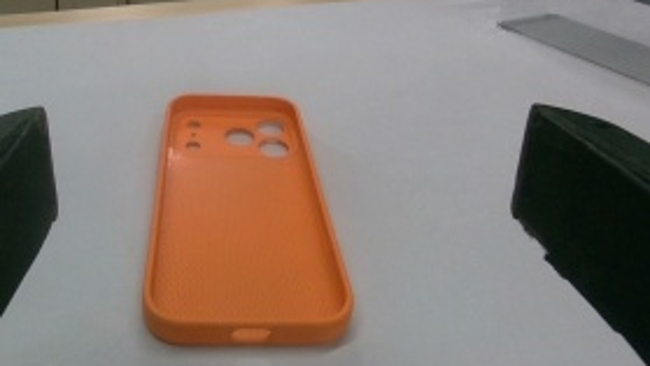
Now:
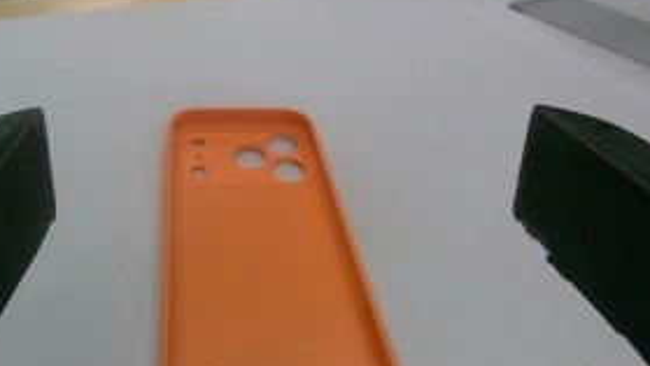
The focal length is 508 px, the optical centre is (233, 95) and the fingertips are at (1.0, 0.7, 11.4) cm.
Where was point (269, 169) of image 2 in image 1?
[255, 146]
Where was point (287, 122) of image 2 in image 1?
[276, 109]
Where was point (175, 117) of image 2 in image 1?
[174, 101]
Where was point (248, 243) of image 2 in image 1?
[230, 203]
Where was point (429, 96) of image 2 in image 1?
[414, 96]
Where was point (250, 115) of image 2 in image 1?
[242, 102]
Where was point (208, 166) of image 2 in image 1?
[201, 143]
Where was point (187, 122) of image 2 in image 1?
[185, 106]
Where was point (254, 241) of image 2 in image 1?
[236, 201]
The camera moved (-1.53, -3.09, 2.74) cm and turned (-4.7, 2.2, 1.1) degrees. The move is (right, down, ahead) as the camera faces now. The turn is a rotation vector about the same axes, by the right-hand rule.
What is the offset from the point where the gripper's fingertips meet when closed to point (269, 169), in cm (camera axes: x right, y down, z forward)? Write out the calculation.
Same point in image 1: (255, 146)
Lens distortion: small
Corrected for the turn = (255, 146) rotated by (4.7, -2.2, -1.1) degrees = (236, 104)
Disparity in y = 104 − 169 = -65 px
Pixels from centre = 104 − 95 = 9 px
Depth = (focal length × move down − pixels from centre × move ahead) / disparity = (508 × (-3.09) − 9 × 2.74) / (-65) = (-1569.72 − 24.66) / (-65) = -1594.38 / (-65) = 24.5 cm
Right of the camera = (x − centre x) × depth / focal length = (269 − 233) × 24.5 / 508 = 1.7 cm
Down from the camera = (y − centre y) × depth / focal length = (169 − 95) × 24.5 / 508 = 3.6 cm
From the fingertips = (right, down, depth) − fingertips = (1.7, 3.6, 24.5) − (1.0, 0.7, 11.4) = (0.7, 2.9, 13.1) cm
Between the fingers? no
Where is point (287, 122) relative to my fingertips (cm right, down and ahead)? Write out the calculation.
Same point in image 1: (276, 109)
Lens distortion: small
Corrected for the turn = (276, 109) rotated by (4.7, -2.2, -1.1) degrees = (256, 67)
Disparity in y = 67 − 122 = -55 px
Pixels from centre = 67 − 95 = -28 px
Depth = (focal length × move down − pixels from centre × move ahead) / disparity = (508 × (-3.09) − (-28) × 2.74) / (-55) = (-1569.72 − (-76.72)) / (-55) = -1493 / (-55) = 27.1 cm
Right of the camera = (x − centre x) × depth / focal length = (287 − 233) × 27.1 / 508 = 2.9 cm
Down from the camera = (y − centre y) × depth / focal length = (122 − 95) × 27.1 / 508 = 1.4 cm
From the fingertips = (right, down, depth) − fingertips = (2.9, 1.4, 27.1) − (1.0, 0.7, 11.4) = (1.9, 0.7, 15.7) cm
Between the fingers? no
